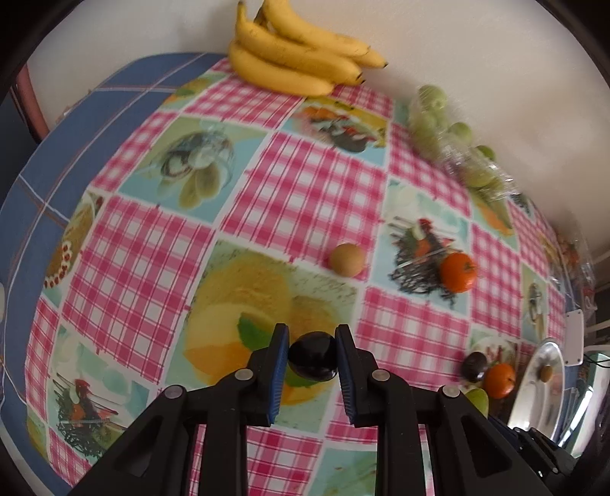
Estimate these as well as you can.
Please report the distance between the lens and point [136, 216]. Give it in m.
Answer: 0.156
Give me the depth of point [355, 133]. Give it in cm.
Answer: 23.5
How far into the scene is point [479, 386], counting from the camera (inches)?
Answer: 6.8
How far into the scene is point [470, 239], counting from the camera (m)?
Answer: 0.224
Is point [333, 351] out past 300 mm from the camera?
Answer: no
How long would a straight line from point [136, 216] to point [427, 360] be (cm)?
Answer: 27.6
